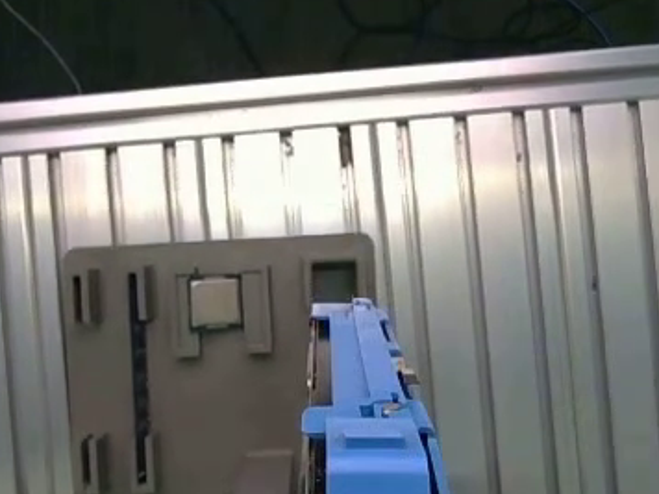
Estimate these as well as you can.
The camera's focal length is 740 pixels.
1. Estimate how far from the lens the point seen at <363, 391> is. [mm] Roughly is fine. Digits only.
171
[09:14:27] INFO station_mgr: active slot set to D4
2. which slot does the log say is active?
the active slot is D4.
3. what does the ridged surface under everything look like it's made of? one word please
metal
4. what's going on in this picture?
a blue gripper-like part reaches over a grey-brown plastic plate with slots and a small square piece in it, all on a ridged silvery surface.
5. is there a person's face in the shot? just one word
no
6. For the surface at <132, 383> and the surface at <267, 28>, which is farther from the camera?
surface at <267, 28>
